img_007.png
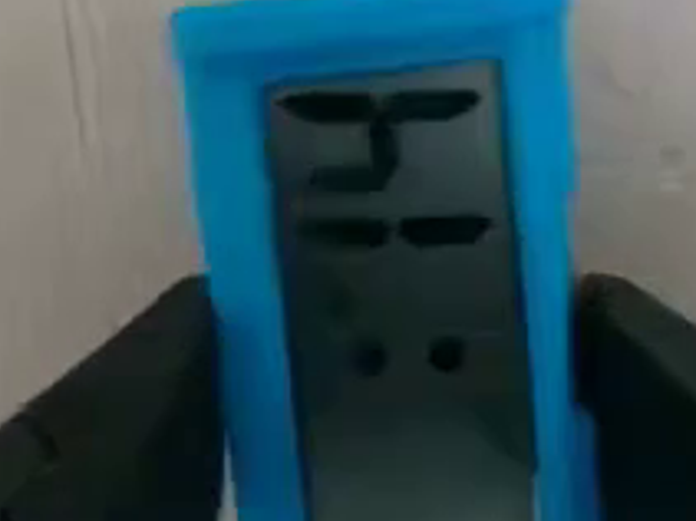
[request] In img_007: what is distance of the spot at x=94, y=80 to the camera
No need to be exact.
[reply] 101 mm.
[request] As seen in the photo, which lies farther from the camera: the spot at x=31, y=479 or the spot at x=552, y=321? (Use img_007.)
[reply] The spot at x=552, y=321.
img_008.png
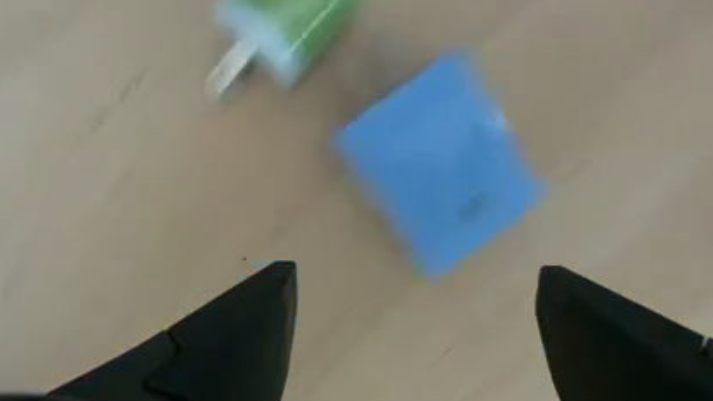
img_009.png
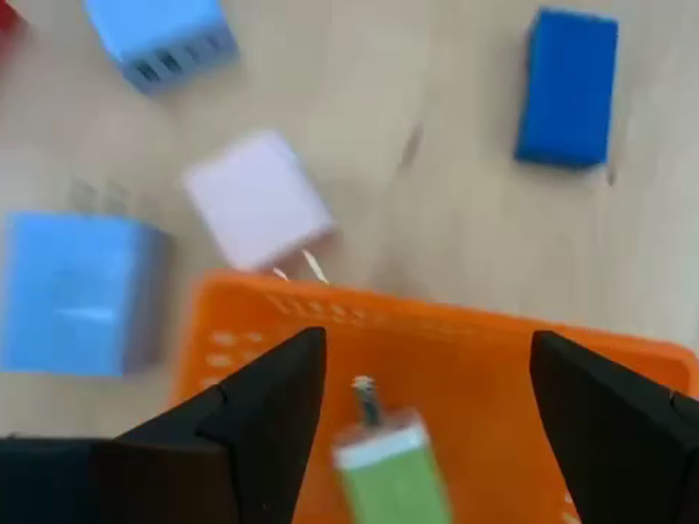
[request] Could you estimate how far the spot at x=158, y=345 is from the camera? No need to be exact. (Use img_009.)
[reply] 191 mm.
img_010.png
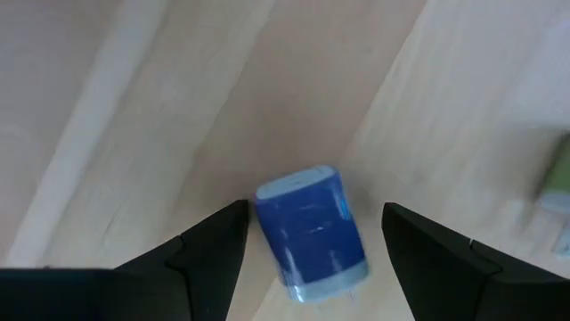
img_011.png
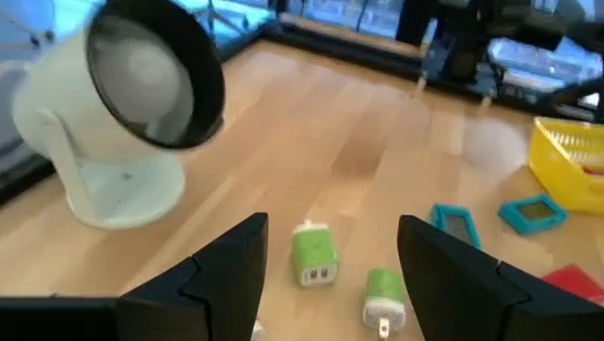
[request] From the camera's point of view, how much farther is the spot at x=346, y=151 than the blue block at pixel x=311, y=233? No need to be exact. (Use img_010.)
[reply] 26 mm.
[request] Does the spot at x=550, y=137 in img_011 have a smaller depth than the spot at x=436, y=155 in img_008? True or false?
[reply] False.
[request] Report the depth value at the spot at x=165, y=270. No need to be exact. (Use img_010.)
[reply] 57 mm.
